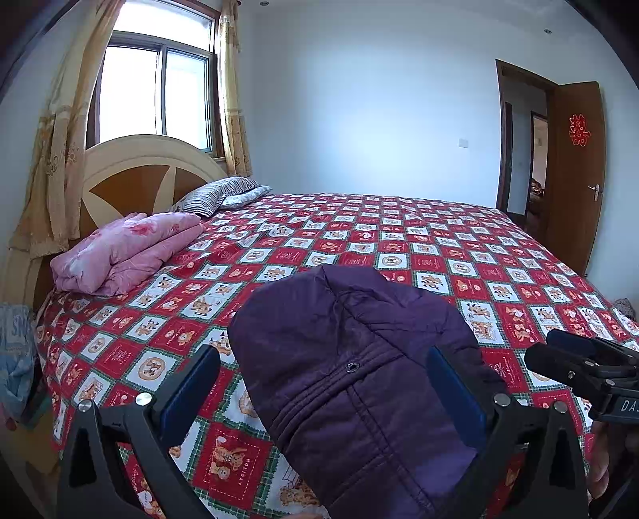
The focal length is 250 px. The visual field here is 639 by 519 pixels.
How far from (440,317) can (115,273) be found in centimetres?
72.7

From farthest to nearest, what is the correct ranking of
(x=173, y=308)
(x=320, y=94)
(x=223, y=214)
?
(x=320, y=94) > (x=223, y=214) > (x=173, y=308)

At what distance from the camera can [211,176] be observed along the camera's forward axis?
1509mm

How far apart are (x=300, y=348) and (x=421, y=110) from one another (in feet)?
7.742

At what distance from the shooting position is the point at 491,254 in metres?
0.628

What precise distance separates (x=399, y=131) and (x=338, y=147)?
1.954 feet

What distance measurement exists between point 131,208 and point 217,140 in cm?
105.0

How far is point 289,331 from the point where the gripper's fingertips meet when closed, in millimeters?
109

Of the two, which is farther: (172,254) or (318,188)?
(318,188)

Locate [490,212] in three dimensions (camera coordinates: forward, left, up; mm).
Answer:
(1102, -941, 348)

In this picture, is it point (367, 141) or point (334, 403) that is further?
point (367, 141)

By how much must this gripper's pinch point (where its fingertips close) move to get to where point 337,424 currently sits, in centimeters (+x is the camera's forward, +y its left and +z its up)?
(1.9, -1.1, -7.0)

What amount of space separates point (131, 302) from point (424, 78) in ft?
8.429

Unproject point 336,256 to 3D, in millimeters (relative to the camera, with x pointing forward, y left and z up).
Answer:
(658, -42, 49)

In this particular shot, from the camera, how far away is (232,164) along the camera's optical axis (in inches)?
67.25

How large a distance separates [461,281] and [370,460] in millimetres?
503

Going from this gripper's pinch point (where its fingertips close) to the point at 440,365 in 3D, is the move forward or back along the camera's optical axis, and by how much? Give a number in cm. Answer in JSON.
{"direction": "back", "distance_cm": 4.5}

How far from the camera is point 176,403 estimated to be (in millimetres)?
64

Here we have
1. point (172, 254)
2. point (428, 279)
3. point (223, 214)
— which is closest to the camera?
point (428, 279)

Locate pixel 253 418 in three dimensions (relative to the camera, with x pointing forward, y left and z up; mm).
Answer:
(260, 84, -179)

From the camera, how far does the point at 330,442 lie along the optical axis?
0.469 feet

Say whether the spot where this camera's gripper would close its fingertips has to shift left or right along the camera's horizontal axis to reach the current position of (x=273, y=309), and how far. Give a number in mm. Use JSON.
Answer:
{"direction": "left", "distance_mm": 49}

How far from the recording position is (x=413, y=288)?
256mm

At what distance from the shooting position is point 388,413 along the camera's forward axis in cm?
14.1

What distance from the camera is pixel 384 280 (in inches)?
10.29

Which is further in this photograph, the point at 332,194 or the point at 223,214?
the point at 332,194

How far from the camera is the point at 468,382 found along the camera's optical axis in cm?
6.8
